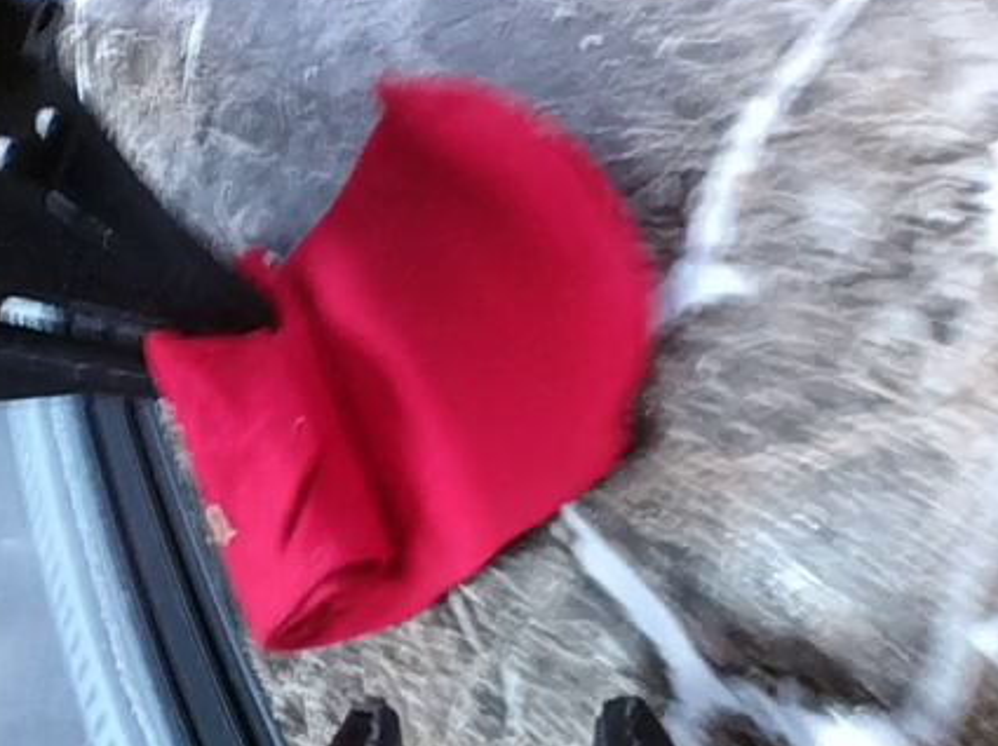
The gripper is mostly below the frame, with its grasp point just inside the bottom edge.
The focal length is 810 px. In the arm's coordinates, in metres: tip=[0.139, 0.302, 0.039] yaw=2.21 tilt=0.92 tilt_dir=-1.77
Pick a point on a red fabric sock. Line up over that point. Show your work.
Red fabric sock: pixel (444, 383)
Where the gripper would land: (665, 678)
Offset right in the image ≈ -0.039 m
Offset up in the image ≈ 0.043 m
Image right, in the arm's axes = (cos(yaw), sin(yaw)) = (cos(2.21), sin(2.21)) = (-0.597, 0.803)
Image up, in the arm's axes = (-sin(yaw), cos(yaw)) = (-0.803, -0.597)
Move = offset right × image right + offset up × image up = -0.039 × (-0.597, 0.803) + 0.043 × (-0.803, -0.597) = (-0.011, -0.057) m
Goal = tip + move = (0.139, 0.302) + (-0.011, -0.057) = (0.128, 0.245) m
Distance to move = √((-0.011)² + (-0.057)²) = 0.058 m
Lined up before the move (within 0.02 m)? 0.058 ≥ 0.02, so no
